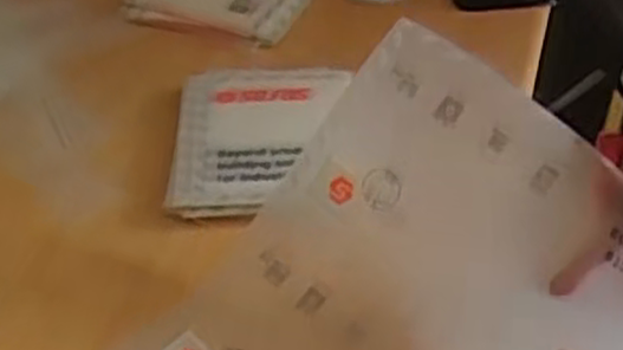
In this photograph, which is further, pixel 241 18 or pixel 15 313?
pixel 241 18

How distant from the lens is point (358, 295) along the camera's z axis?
0.415 m

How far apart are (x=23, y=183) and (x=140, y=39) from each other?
0.142 meters

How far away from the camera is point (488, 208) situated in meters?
0.404

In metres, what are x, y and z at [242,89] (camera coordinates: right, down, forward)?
(-0.042, -0.052, 0.529)

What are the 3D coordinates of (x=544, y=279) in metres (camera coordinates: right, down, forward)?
(0.100, 0.045, 0.394)

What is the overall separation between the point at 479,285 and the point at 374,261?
4.8 centimetres

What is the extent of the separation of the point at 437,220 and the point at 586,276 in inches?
2.60

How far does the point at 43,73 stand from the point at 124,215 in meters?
0.144

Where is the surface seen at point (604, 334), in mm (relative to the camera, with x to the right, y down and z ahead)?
(120, 65, 382)

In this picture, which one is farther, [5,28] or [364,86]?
[5,28]

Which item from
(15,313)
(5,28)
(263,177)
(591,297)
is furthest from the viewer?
(5,28)

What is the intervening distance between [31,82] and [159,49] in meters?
0.085

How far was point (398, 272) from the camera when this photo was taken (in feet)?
1.346

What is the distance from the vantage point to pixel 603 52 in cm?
59.6

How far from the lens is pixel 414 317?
0.404 metres

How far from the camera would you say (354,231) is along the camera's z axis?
42.2 centimetres

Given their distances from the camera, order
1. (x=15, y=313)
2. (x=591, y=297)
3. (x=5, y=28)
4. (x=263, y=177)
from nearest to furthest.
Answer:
(x=591, y=297)
(x=15, y=313)
(x=263, y=177)
(x=5, y=28)

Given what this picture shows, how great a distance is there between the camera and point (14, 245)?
457 millimetres

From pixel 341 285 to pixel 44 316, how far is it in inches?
5.78

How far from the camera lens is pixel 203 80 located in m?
0.536

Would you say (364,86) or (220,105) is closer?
(364,86)

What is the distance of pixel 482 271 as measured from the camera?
1.312 ft
